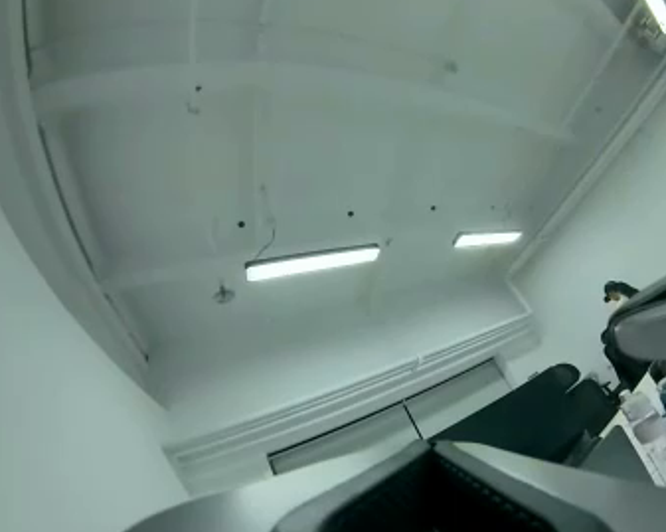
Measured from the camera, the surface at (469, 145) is 10 feet away.
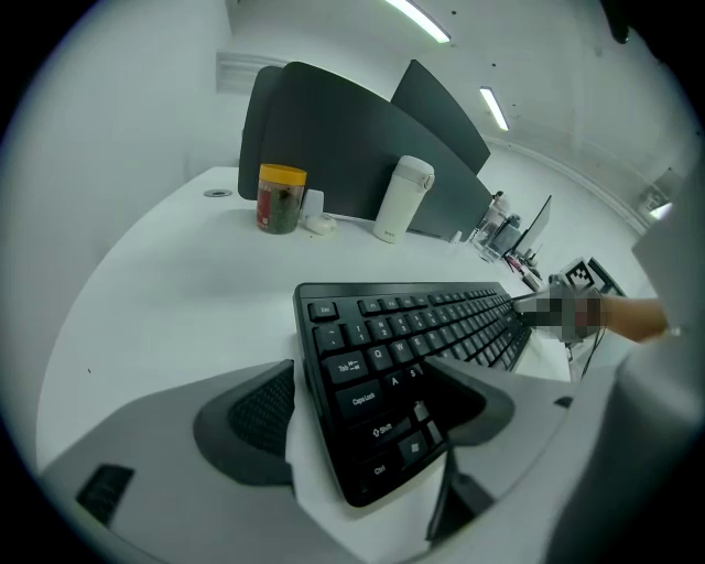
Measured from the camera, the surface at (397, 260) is 1 foot away.
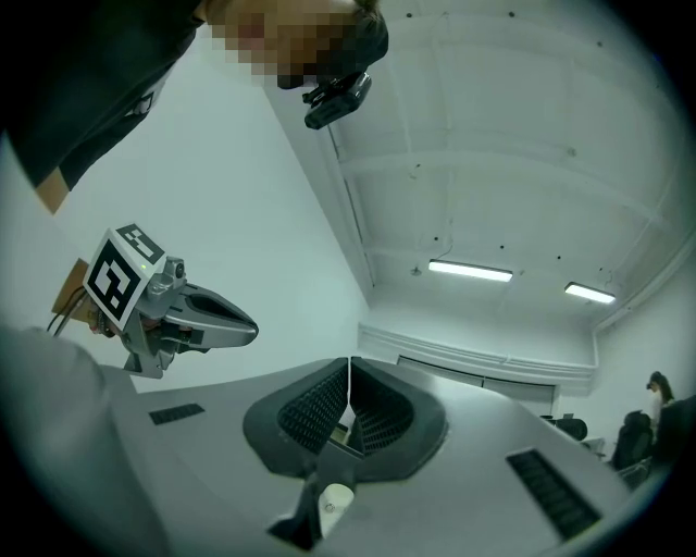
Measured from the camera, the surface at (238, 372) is 3 feet away.
